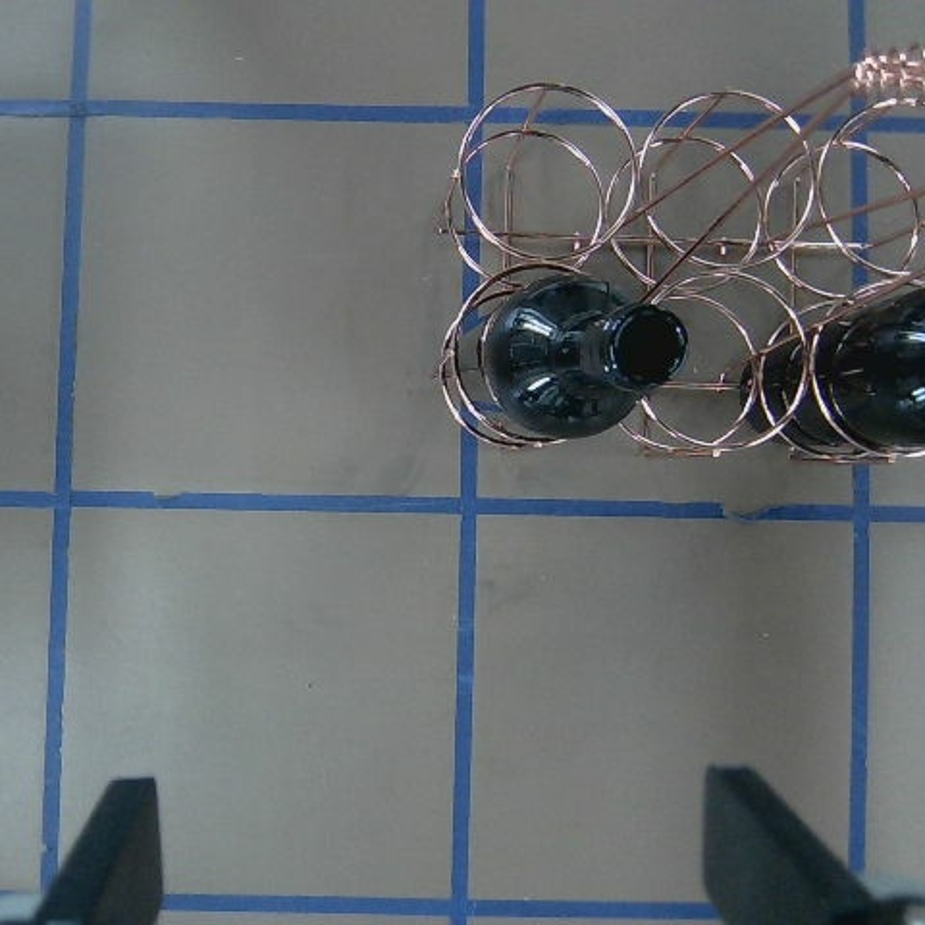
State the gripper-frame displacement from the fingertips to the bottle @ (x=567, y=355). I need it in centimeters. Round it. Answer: right: 7cm, up: 8cm and forward: 20cm
